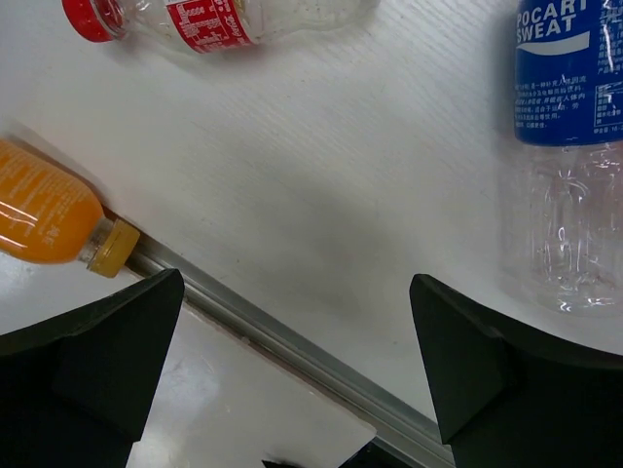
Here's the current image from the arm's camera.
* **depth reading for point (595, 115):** 18.1 cm
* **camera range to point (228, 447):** 35.5 cm
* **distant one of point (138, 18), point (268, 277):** Point (268, 277)
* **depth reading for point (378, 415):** 32.4 cm
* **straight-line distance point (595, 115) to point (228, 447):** 37.5 cm
